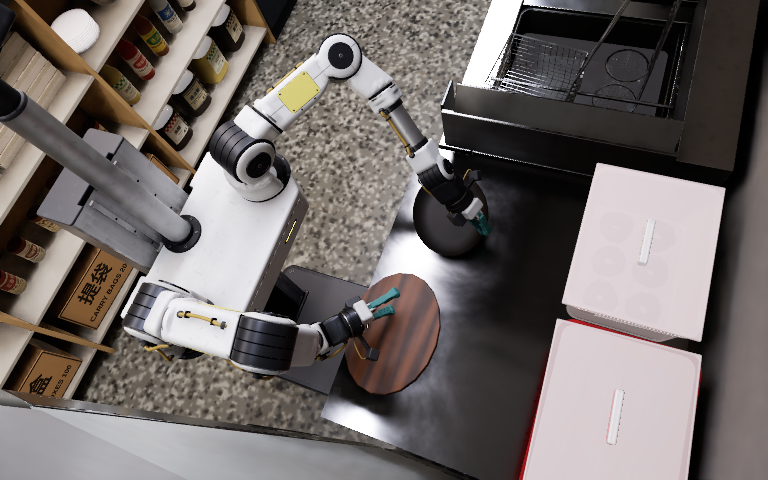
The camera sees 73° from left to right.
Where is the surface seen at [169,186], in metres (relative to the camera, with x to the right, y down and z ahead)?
(-0.464, -0.116, 1.128)

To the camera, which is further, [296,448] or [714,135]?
[714,135]

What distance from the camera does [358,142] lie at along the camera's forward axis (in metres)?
2.451

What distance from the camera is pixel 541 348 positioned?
117.4cm

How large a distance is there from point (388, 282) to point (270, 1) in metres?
1.964

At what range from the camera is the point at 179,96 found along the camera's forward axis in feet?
7.818

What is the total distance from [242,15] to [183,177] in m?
0.916

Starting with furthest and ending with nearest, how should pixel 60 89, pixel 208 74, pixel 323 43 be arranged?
pixel 208 74, pixel 60 89, pixel 323 43

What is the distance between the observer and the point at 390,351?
3.992ft

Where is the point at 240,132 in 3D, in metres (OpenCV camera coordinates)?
(-0.282, -0.211, 1.026)

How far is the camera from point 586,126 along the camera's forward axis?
117.9cm

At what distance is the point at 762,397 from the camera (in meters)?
0.801

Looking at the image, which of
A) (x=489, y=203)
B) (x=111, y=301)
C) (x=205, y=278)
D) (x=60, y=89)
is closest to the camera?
(x=205, y=278)

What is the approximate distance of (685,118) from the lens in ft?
3.889

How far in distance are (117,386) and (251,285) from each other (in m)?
1.511

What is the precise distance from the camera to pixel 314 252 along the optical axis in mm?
2271

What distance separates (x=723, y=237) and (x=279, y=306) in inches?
50.47

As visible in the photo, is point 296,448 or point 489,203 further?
point 489,203

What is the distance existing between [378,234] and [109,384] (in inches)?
51.31

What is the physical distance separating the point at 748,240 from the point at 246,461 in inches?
40.33

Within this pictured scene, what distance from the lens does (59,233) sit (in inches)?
78.67

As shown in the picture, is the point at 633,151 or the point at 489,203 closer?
the point at 633,151

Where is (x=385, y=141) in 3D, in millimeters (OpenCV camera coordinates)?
(7, -458, 2426)
